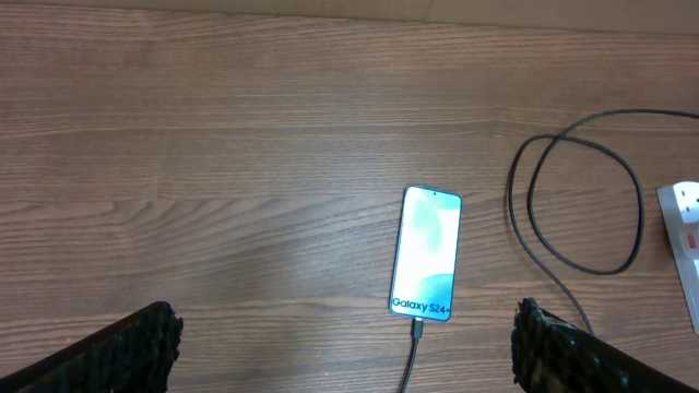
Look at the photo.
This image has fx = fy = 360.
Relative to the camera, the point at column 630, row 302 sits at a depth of 469 mm.
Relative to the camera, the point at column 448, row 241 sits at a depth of 442 mm.
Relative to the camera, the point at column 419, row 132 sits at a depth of 477 mm.
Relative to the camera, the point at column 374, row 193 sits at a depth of 450 mm.
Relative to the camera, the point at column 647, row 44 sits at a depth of 570 mm.
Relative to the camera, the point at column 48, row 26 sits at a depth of 435 mm.
